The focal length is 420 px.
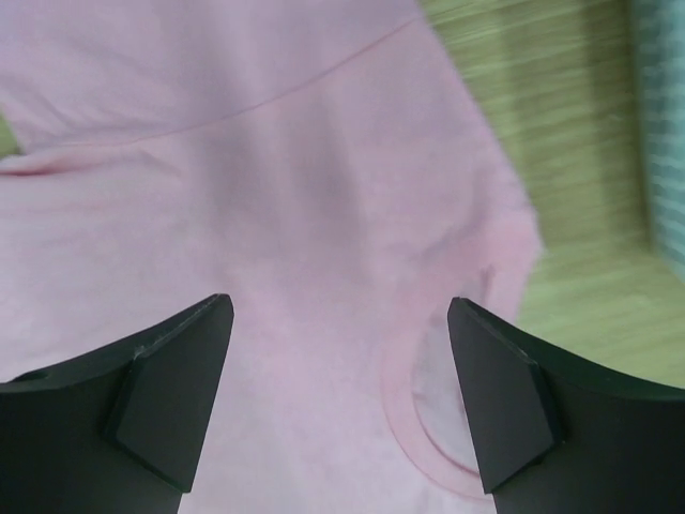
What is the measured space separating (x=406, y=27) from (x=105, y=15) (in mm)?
149

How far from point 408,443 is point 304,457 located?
0.217 ft

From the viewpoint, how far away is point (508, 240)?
23.5 centimetres

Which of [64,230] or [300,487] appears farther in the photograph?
[300,487]

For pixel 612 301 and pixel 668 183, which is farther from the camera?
pixel 612 301

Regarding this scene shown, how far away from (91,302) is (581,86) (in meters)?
0.293

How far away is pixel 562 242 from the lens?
0.237 m

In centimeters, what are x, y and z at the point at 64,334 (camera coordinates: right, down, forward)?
(-16.2, 4.5, 24.0)

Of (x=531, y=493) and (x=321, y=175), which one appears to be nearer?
(x=531, y=493)

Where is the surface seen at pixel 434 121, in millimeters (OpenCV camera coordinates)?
(47, -71, 219)

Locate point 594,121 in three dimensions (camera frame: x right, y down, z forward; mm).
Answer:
(134, -72, 222)

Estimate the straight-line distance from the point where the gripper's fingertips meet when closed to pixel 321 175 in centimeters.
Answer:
9.8

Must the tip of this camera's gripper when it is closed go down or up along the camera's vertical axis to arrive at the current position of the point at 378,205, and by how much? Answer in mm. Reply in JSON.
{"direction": "up", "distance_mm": 46}

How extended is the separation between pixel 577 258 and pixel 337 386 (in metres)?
0.159

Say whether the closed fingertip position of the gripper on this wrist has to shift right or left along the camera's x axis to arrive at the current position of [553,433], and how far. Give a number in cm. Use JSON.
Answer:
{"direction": "right", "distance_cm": 4.1}

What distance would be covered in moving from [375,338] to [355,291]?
0.103ft

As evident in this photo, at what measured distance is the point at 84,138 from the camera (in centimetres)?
21.7

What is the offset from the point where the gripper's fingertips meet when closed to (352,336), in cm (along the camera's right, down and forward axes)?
(0.8, 2.9, 9.6)

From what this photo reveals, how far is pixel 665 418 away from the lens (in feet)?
0.163

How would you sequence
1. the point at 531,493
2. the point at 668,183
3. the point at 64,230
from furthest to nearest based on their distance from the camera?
1. the point at 64,230
2. the point at 668,183
3. the point at 531,493

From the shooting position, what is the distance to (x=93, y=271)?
0.233m

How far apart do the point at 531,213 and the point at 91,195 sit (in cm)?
24.1

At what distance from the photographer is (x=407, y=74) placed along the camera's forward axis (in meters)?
0.214

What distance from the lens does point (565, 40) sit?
0.213 m

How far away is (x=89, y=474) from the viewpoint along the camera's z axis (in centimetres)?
7.1

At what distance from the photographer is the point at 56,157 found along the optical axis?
0.717ft

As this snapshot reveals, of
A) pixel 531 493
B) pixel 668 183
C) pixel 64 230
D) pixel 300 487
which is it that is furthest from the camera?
pixel 300 487
